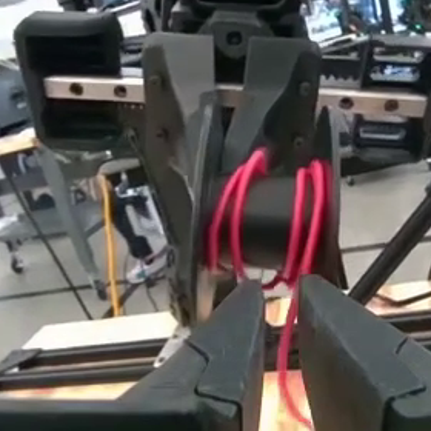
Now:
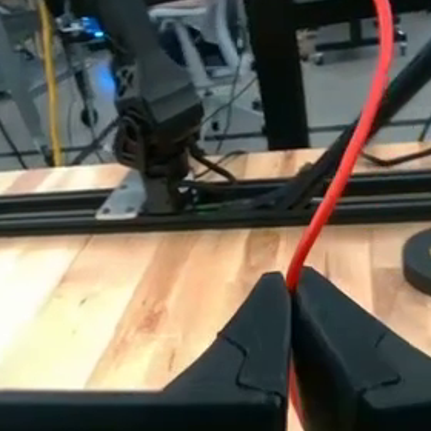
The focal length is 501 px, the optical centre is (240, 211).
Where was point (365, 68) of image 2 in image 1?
[394, 186]
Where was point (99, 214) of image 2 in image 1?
[156, 363]
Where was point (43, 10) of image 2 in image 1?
[105, 182]
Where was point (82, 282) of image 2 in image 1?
hidden
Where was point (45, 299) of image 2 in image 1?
out of view
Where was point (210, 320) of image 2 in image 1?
out of view
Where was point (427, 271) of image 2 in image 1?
out of view
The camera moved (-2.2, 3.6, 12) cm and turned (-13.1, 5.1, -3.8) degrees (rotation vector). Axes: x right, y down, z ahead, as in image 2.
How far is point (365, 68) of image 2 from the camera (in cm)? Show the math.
Match in image 1: (394, 186)
Lens distortion: small
Without the rotation = (394, 186) rotated by (13.1, -5.1, 3.8) degrees = (356, 79)
Disparity in y = 79 - 68 = 11 px
Pixels from centre = 79 - 211 = -132 px
Depth = (focal length * move down - pixels from centre * move ahead) / disparity = (501 * 3.6 - (-132) * 12) / 11 = (1803.6 - (-1584)) / 11 = 3387.6 / 11 = 308.0 cm
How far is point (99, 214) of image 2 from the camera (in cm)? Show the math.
Match in image 1: (156, 363)
Lens distortion: small
Without the rotation = (156, 363) rotated by (13.1, -5.1, 3.8) degrees = (108, 239)
Disparity in y = 239 - 214 = 25 px
Pixels from centre = 239 - 211 = 28 px
Depth = (focal length * move down - pixels from centre * move ahead) / disparity = (501 * 3.6 - 28 * 12) / 25 = (1803.6 - 336) / 25 = 1467.6 / 25 = 58.7 cm
